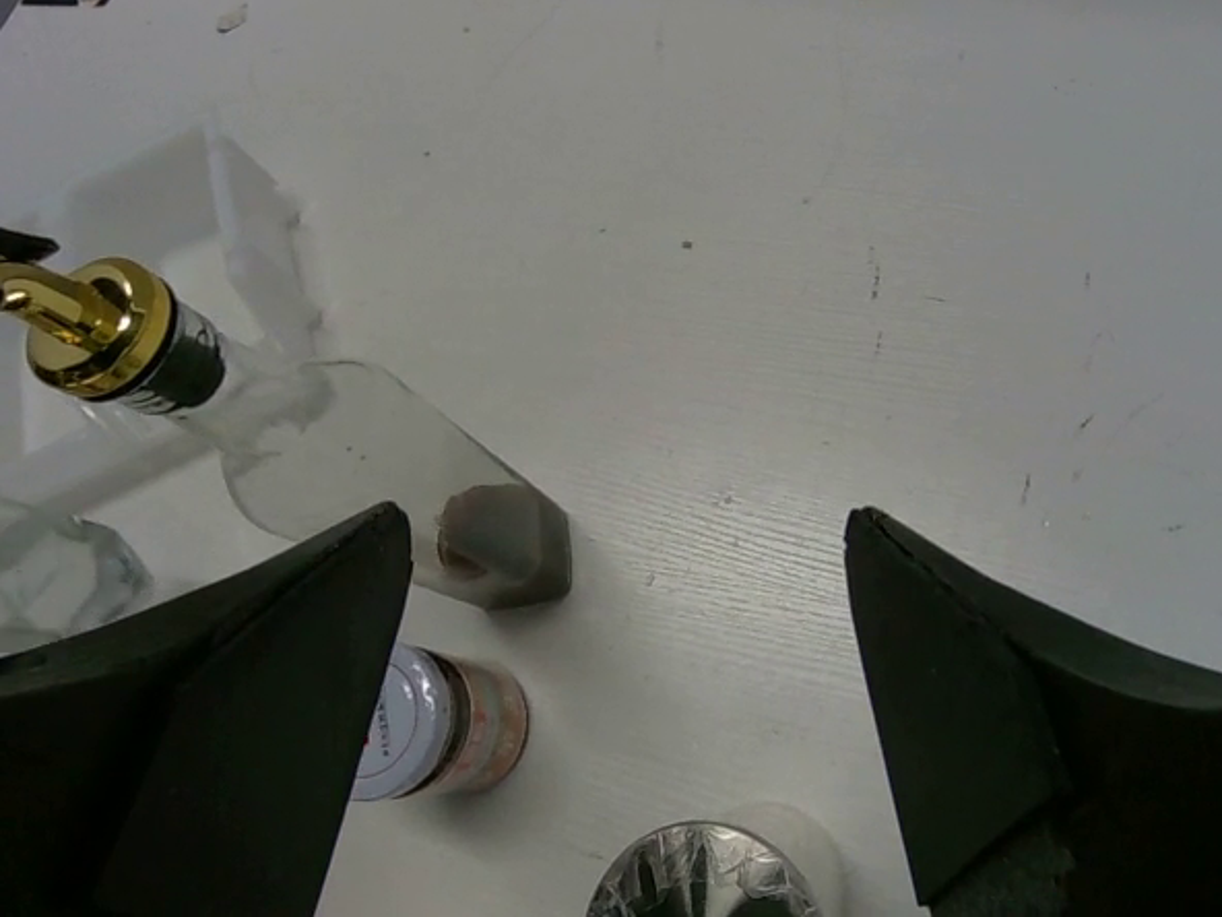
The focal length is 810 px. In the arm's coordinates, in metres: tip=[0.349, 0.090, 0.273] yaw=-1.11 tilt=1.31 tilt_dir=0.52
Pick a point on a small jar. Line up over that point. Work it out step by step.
Small jar: pixel (446, 732)
Spot straight below the gripper: (779, 687)
Gap right in the image ~ -0.124 m
Gap up in the image ~ -0.025 m
Image right, in the arm's axes = (cos(yaw), sin(yaw)) = (cos(-1.11), sin(-1.11)) = (0.445, -0.896)
Image up, in the arm's axes = (-sin(yaw), cos(yaw)) = (0.896, 0.445)
Move = gap right * image right + gap up * image up = -0.124 * (0.445, -0.896) + (-0.025) * (0.896, 0.445) = (-0.078, 0.100) m
Goal = tip + move = (0.349, 0.090) + (-0.078, 0.100) = (0.271, 0.190) m
Length of the move = sqrt((-0.078)**2 + 0.100**2) = 0.127 m
Lined up already (within 0.02 m)? 0.127 >= 0.02, so no
